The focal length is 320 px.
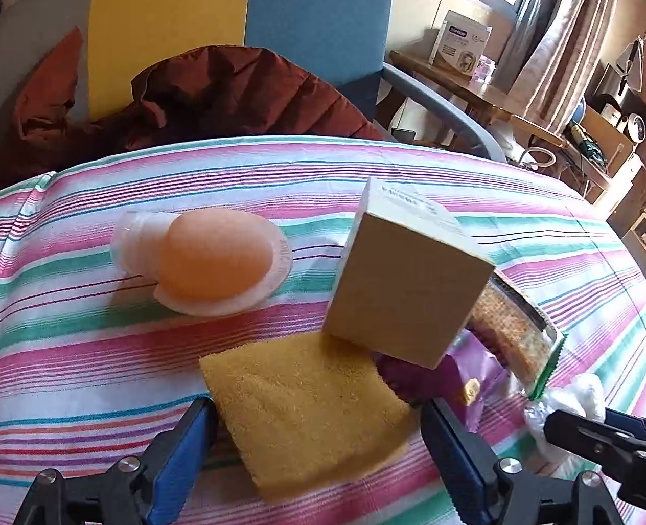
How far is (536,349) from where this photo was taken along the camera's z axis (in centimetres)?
15.0

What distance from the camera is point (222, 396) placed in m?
0.097

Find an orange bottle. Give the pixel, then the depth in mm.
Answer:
(213, 264), 136 mm

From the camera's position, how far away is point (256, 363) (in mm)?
105

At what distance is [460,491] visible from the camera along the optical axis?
66 millimetres

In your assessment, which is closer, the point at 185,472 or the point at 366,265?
the point at 185,472

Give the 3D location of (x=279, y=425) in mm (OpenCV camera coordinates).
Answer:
(-14, 52, 91)

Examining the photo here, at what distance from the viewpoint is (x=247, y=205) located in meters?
0.213

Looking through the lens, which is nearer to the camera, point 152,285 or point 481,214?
point 152,285

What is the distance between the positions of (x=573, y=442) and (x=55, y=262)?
0.314 meters

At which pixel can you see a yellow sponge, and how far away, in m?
[305, 412], 0.096 m

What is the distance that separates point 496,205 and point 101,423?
0.376 m

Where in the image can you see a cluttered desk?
(479, 90)

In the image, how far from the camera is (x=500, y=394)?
15.1 cm

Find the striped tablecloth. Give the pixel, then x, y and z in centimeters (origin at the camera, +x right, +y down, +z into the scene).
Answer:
(70,366), at (-12.4, 4.5, 11.1)

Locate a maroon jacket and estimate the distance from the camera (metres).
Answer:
(224, 95), 0.373 metres

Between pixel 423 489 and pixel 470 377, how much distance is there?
56mm

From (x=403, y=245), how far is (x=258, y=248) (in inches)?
2.89

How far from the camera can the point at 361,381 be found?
107 mm

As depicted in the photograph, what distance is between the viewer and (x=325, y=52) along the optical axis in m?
0.668

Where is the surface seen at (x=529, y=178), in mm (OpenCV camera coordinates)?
(325, -148, 411)

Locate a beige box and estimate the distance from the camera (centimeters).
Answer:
(402, 289), 10.5 centimeters

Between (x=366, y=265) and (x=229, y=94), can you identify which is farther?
(x=229, y=94)
